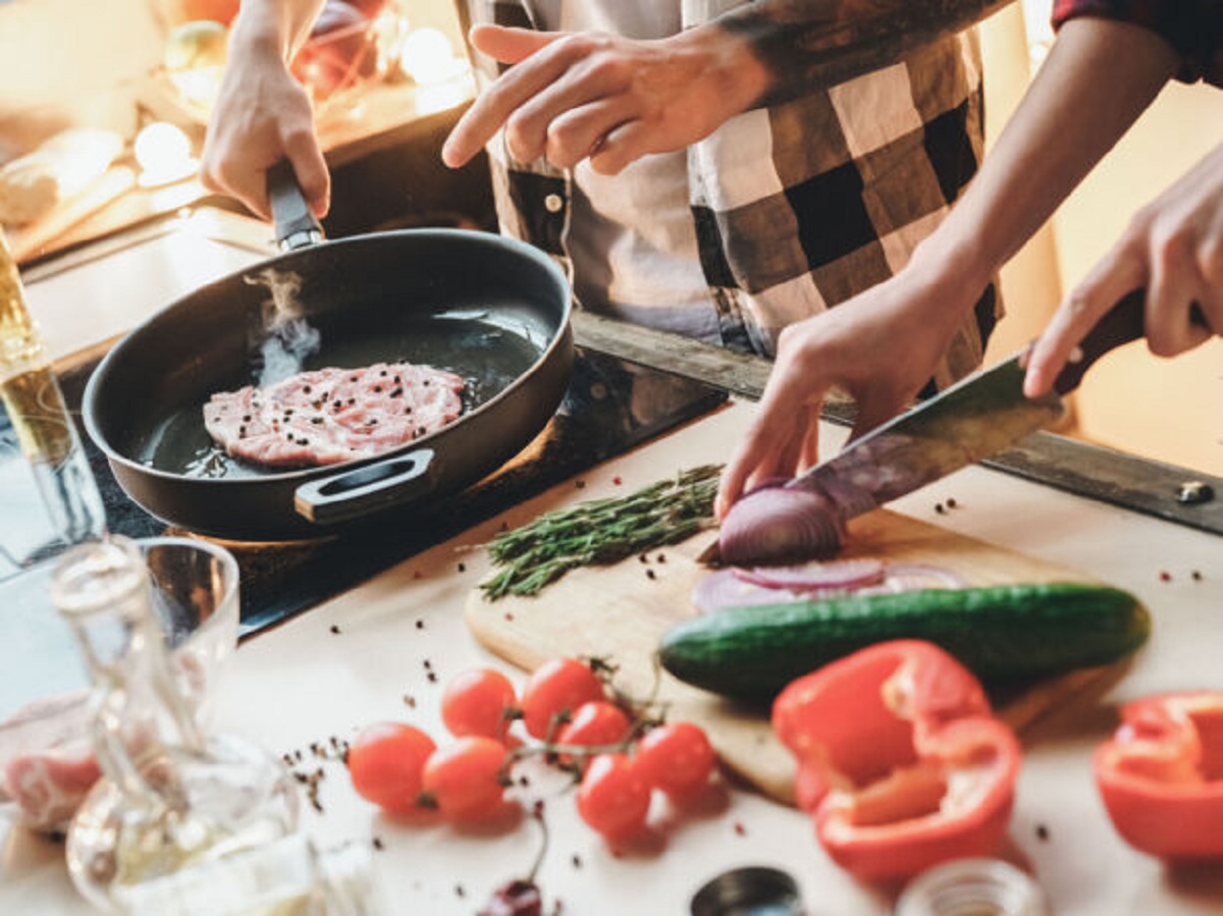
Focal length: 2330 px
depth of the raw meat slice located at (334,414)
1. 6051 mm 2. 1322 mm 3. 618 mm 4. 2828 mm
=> 2
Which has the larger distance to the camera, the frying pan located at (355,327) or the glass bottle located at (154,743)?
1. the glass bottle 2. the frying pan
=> 2
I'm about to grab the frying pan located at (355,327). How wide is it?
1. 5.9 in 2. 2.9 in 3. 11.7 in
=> 3
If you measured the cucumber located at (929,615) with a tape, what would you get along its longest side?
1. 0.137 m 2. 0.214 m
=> 2
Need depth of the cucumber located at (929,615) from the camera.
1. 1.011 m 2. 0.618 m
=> 1
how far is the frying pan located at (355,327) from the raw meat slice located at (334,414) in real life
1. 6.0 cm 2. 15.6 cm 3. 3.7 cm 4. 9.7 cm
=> 2
